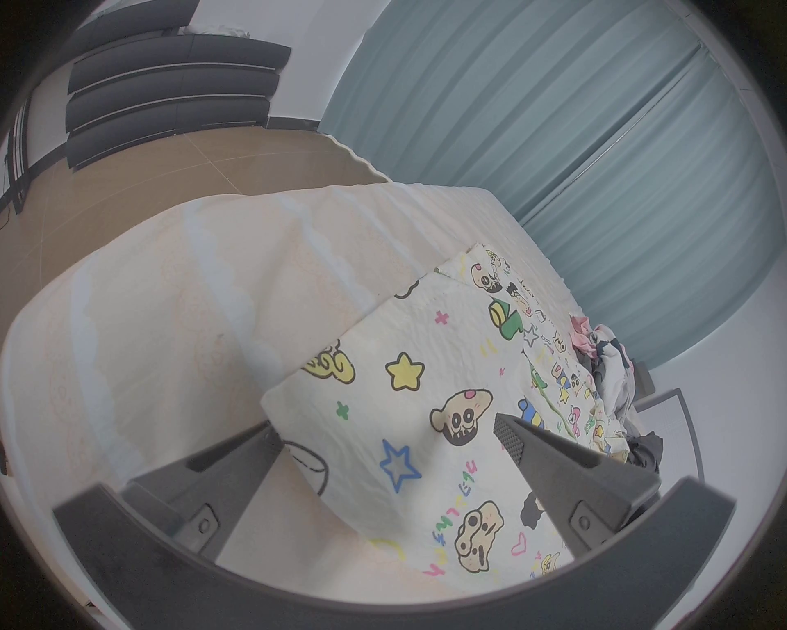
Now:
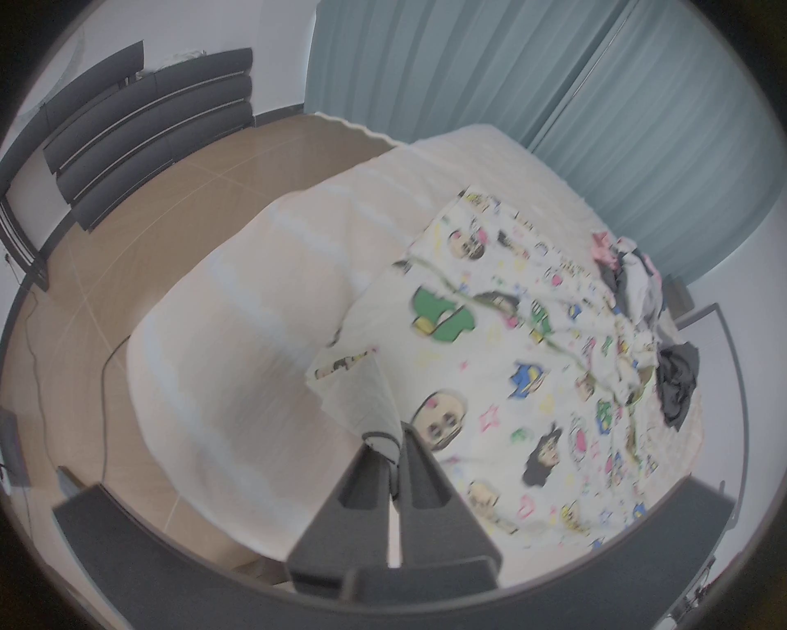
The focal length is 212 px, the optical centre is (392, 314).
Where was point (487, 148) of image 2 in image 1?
[484, 211]
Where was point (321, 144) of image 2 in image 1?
[321, 166]
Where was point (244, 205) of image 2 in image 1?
hidden
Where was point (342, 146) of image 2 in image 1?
[341, 174]
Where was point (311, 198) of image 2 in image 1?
[248, 208]
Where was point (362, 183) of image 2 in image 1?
[330, 206]
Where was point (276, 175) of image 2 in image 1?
[265, 182]
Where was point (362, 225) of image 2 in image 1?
[300, 265]
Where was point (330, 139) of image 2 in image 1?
[332, 164]
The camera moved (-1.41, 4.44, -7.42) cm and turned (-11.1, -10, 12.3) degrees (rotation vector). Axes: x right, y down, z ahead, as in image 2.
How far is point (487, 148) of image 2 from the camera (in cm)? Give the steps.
Same point in image 1: (484, 211)
Lens distortion: too large to triangulate
Estimated depth: about 51.9 cm
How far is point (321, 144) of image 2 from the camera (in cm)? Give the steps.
Same point in image 1: (321, 166)
Lens distortion: too large to triangulate
Estimated depth: about 105.4 cm
